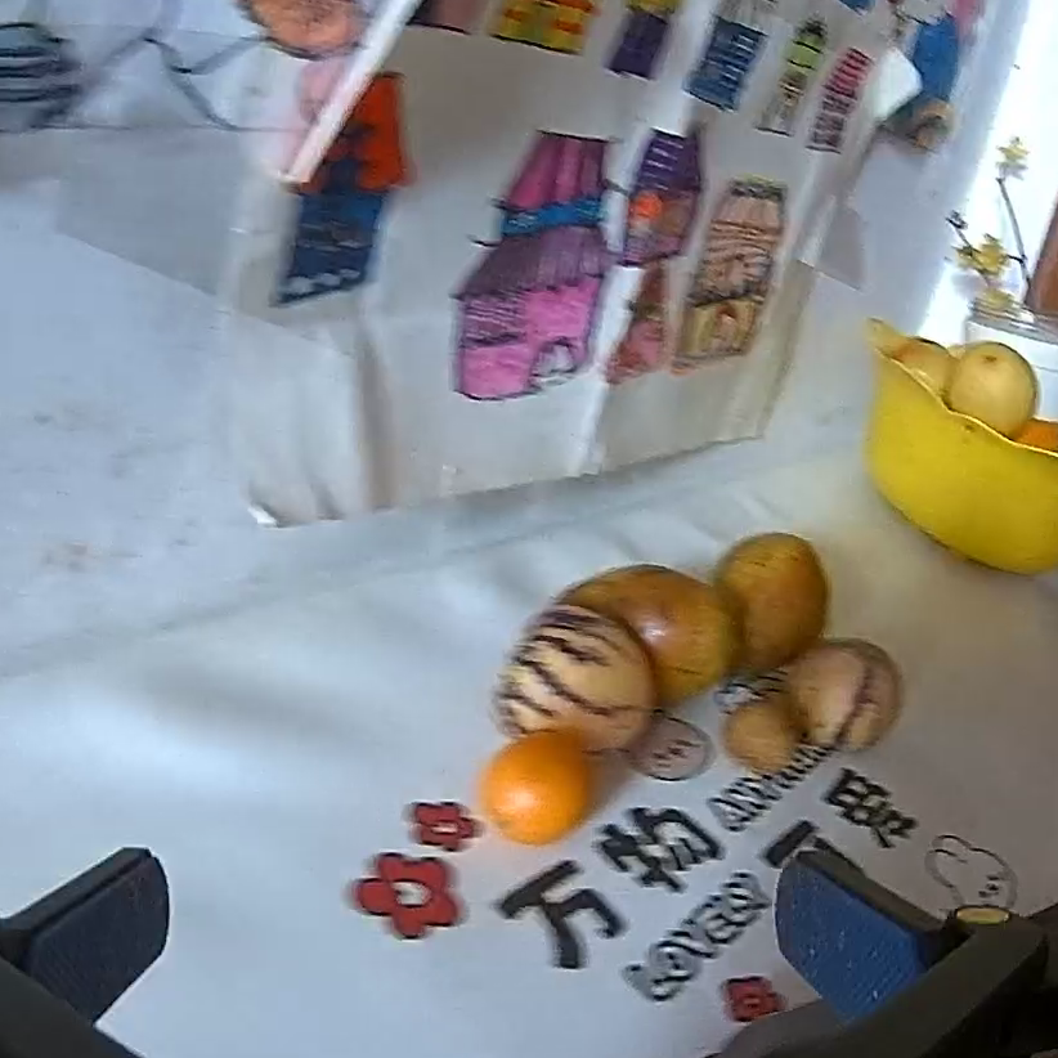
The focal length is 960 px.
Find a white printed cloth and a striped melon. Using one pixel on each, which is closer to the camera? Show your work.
White printed cloth: at (1044, 753), depth ≈ 40.2 cm
Striped melon: at (574, 689), depth ≈ 30.0 cm
Compare the depths: 30.0 < 40.2
Closer to the camera: striped melon
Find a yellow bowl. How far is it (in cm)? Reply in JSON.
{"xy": [993, 496], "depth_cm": 50.2}
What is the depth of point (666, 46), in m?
0.321
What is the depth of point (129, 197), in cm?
24.0
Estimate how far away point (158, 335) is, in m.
0.275
